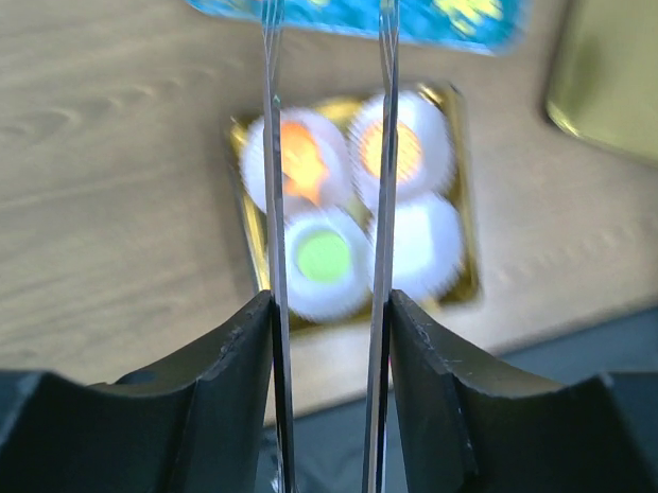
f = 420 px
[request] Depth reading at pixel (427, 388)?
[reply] Pixel (427, 388) sits 85 millimeters from the camera.
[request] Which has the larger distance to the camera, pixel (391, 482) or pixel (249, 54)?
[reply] In terms of distance to the camera, between pixel (391, 482) and pixel (249, 54) the larger belongs to pixel (391, 482).
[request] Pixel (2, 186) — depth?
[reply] The picture puts pixel (2, 186) at a depth of 324 millimeters.
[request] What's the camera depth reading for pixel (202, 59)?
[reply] The camera sees pixel (202, 59) at a depth of 323 millimeters.
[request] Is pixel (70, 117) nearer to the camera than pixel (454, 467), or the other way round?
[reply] Measured from the camera, the closer of pixel (454, 467) and pixel (70, 117) is pixel (454, 467).
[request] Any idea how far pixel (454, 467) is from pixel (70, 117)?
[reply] The segment joining pixel (454, 467) and pixel (70, 117) has a length of 363 millimeters.
